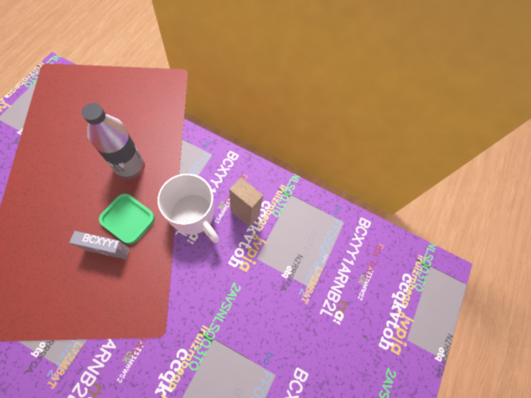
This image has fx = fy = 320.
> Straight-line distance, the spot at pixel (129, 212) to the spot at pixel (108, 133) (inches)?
6 in
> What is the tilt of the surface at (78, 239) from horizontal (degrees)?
1°
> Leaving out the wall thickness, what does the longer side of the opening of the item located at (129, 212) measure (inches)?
3 in
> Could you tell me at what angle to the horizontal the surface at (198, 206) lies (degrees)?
0°
